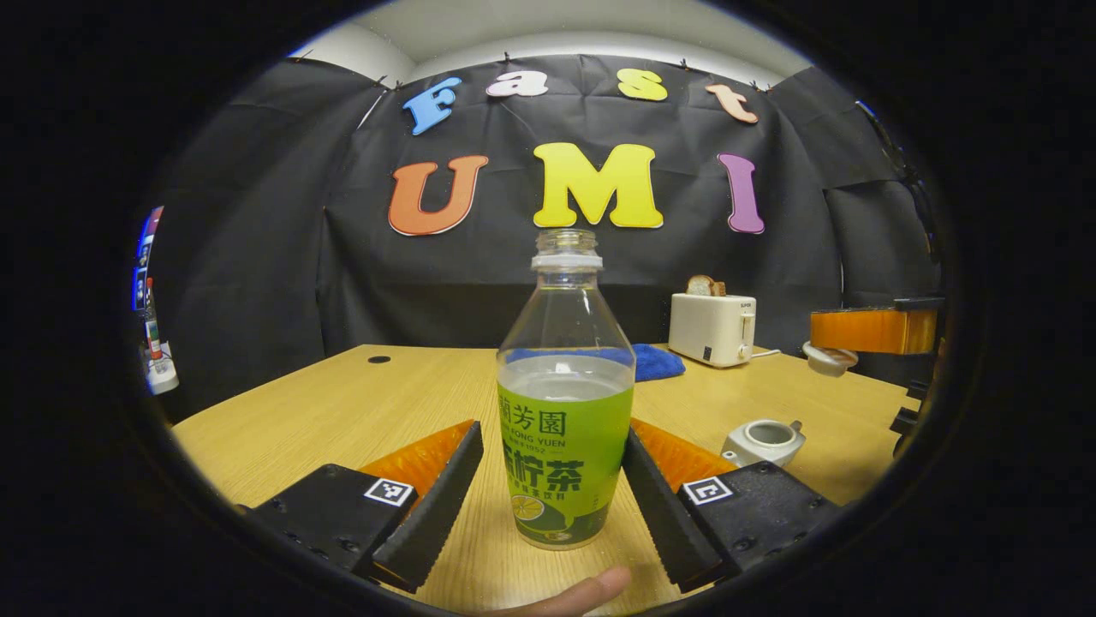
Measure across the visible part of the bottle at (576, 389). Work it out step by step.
True size ≈ 5.6 cm
Edges: (498, 389), (633, 389)
Size in pixels = 633 - 498 = 135 px
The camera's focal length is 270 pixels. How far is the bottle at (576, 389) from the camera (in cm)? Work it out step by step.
Distance from the camera = focal length * true size / size in pixels = 270 * 5.6 / 135 = 11.2 cm
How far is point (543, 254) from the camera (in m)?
0.11
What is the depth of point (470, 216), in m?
0.59
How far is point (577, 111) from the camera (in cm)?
57.8
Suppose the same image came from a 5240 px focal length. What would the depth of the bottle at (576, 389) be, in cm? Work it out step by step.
Distance from the camera = focal length * true size / size in pixels = 5240 * 5.6 / 135 = 217.4 cm
